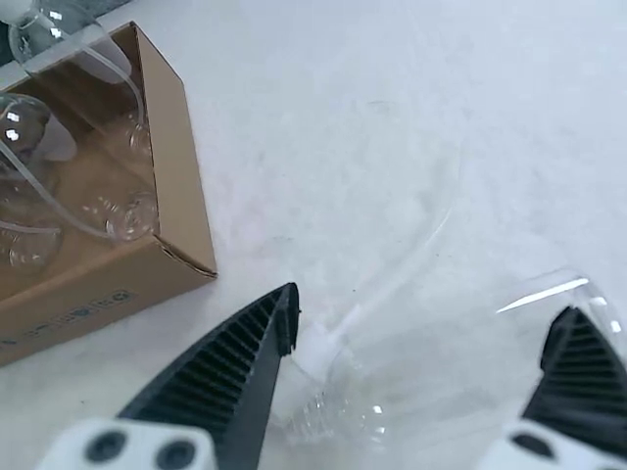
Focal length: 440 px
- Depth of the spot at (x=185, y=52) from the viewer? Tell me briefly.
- The distance from the camera to the spot at (x=185, y=52) is 32.2 centimeters.
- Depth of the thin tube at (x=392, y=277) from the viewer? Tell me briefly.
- The distance from the camera to the thin tube at (x=392, y=277) is 20.7 centimeters.
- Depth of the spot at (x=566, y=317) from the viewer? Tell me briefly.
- The distance from the camera to the spot at (x=566, y=317) is 11.0 centimeters.
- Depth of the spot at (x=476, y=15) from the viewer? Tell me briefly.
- The distance from the camera to the spot at (x=476, y=15) is 25.8 centimeters.
